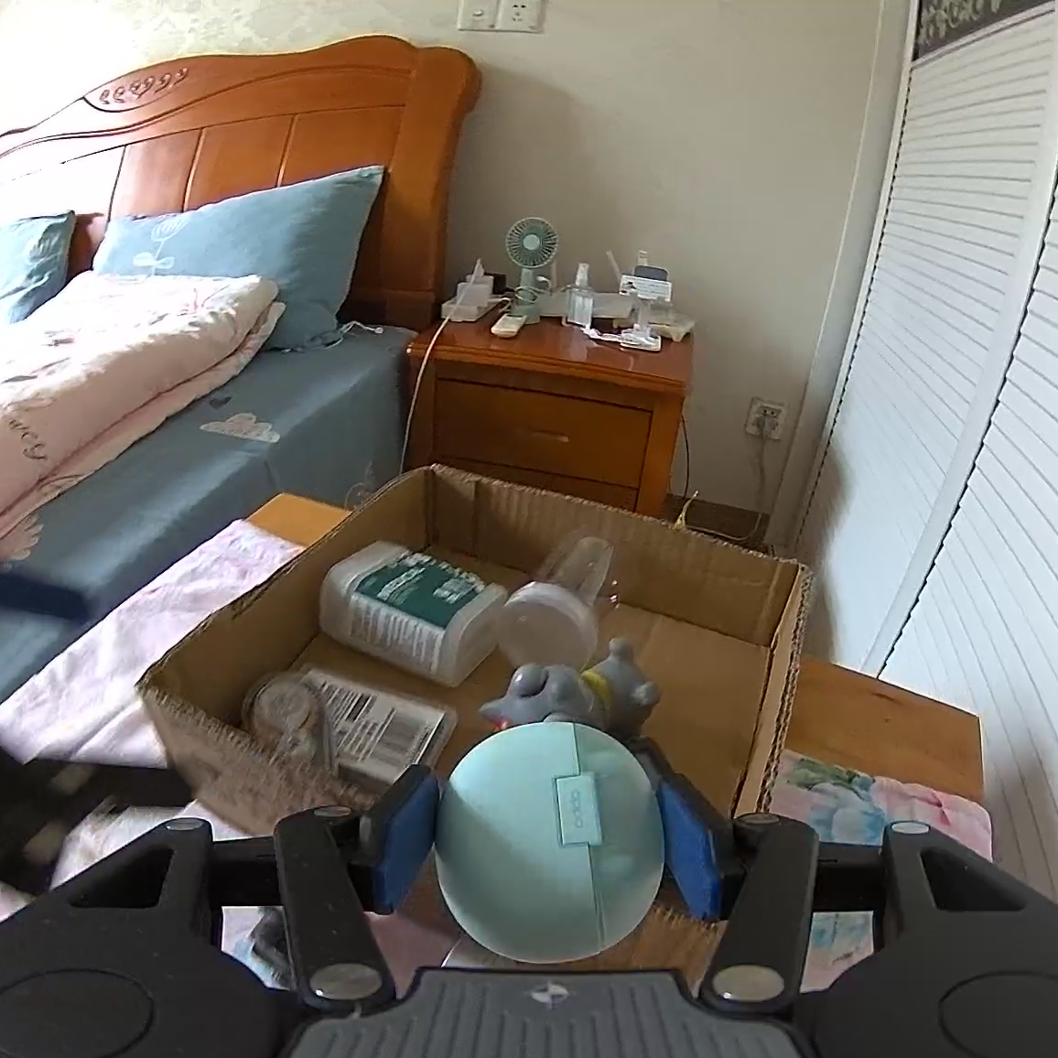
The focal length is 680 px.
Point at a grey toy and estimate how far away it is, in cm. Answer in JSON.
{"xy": [609, 699], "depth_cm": 31.0}
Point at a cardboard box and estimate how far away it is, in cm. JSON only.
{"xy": [711, 616], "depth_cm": 41.6}
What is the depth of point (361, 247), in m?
1.16
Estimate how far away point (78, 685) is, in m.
0.35
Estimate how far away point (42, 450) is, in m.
0.64
